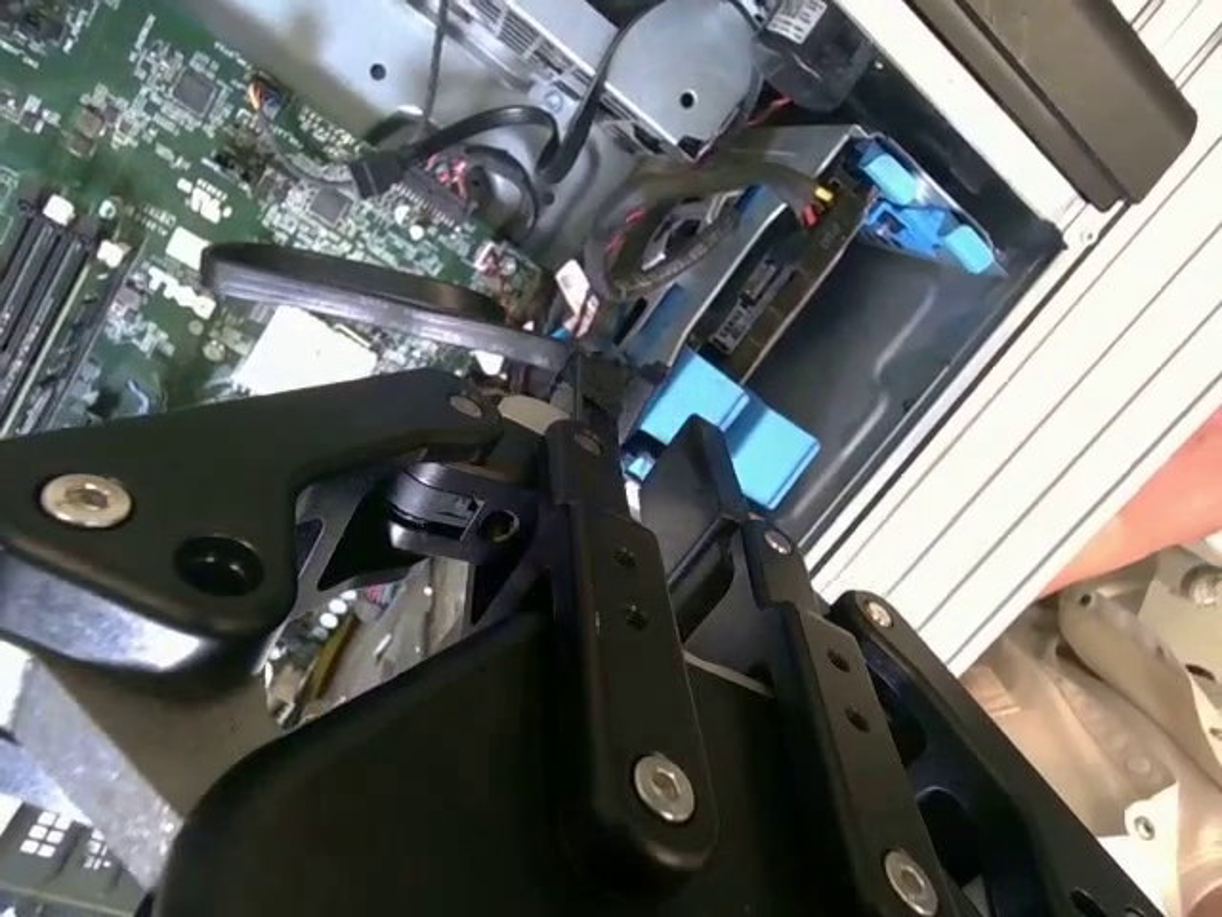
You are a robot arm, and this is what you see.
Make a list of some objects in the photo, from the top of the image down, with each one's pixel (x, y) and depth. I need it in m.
1. black plastic part: [820, 71], 0.202 m
2. black plastic part: [1075, 77], 0.186 m
3. green circuit board: [126, 125], 0.278 m
4. black memory slot: [73, 348], 0.294 m
5. black plastic part: [205, 568], 0.067 m

